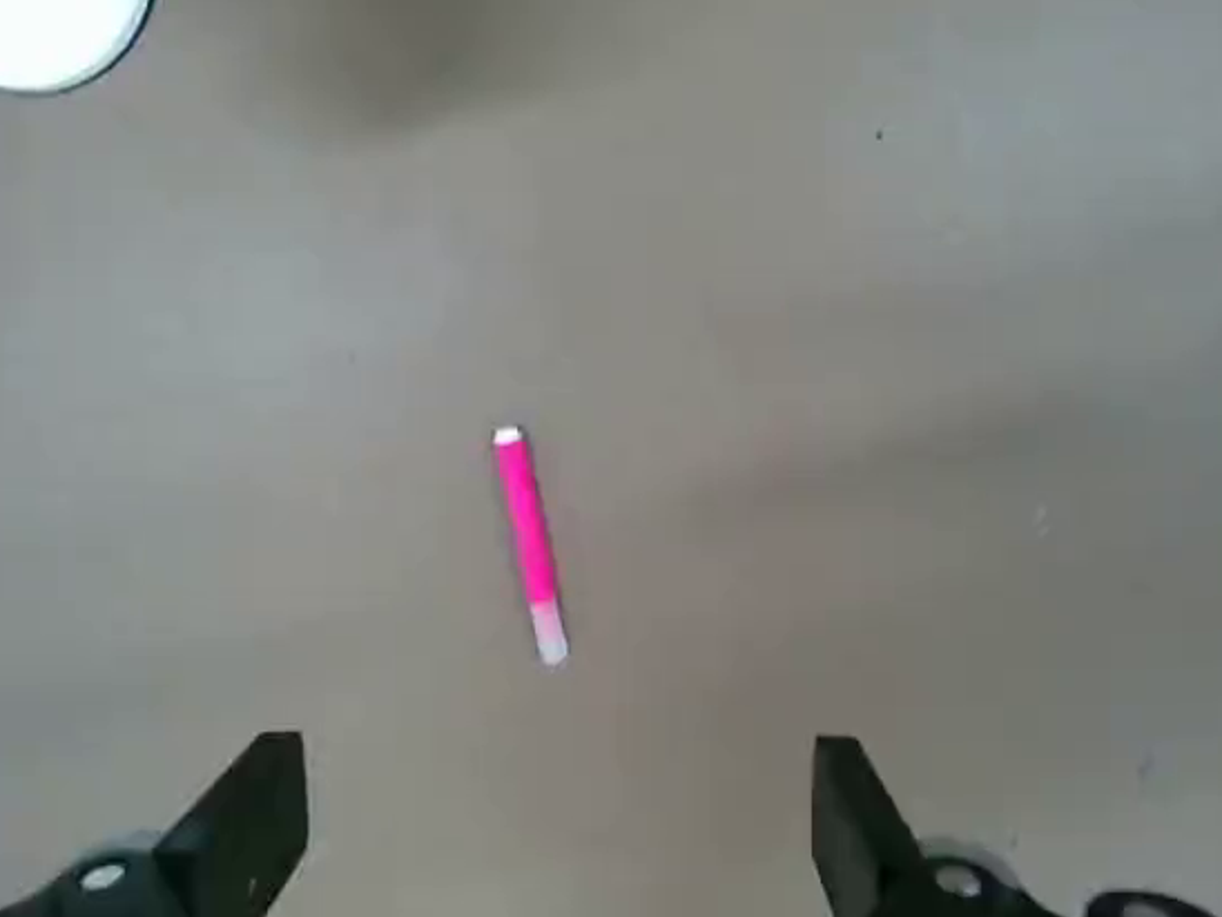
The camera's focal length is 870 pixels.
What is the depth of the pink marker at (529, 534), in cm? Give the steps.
Real span ≈ 13.6 cm
Opposite edges: (507, 426), (557, 664)
Span in the image = √((557 − 507)² + (664 − 426)²) = 243 px
Distance from the camera = focal length × real span / span in the image = 870 × 13.6 / 243 = 48.7 cm
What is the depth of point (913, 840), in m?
0.11
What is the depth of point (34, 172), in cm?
44.9
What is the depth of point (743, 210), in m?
0.45
